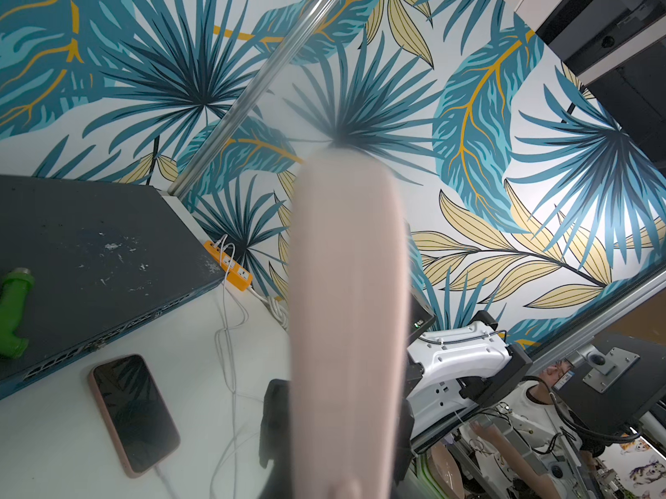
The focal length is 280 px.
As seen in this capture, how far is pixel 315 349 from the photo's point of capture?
0.060 metres

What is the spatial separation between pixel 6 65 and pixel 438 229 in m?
0.847

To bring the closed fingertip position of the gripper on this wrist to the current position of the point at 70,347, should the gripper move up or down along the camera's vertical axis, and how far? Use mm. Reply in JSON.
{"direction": "down", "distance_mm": 65}

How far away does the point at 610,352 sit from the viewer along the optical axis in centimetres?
71.4

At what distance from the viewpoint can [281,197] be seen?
825 mm

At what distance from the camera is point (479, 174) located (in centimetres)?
71.6

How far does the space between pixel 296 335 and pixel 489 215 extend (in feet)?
2.577

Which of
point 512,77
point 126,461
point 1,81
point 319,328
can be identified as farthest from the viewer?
point 512,77

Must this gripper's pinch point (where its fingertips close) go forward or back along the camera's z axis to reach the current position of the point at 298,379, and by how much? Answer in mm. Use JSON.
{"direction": "back", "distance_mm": 33}

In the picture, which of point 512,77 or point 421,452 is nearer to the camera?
point 421,452

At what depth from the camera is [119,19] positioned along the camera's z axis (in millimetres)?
440

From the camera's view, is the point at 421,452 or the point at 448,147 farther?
the point at 448,147

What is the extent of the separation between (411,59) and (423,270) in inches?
20.17

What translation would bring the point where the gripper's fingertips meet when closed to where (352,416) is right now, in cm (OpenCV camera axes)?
(0.6, -1.5, -3.2)

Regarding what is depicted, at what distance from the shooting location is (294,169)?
0.807 m

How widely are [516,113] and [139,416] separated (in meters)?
0.932

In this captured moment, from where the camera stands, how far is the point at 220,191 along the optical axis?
0.862 m

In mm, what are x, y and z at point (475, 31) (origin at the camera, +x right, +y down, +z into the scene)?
(341, -490, 677)

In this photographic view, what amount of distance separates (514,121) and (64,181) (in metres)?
0.962

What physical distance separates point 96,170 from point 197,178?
279 millimetres

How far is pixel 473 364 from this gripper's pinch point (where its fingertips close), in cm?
38.0

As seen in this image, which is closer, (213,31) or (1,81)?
(1,81)

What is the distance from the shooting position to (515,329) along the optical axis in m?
0.756

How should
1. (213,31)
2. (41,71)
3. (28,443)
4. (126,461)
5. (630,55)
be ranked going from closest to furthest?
(28,443) < (126,461) < (41,71) < (213,31) < (630,55)

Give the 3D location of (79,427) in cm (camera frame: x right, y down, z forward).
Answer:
(-31.0, 20.4, 33.5)

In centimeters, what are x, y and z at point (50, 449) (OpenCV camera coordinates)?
(-31.4, 20.9, 30.4)

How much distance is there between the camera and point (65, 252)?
0.417 m
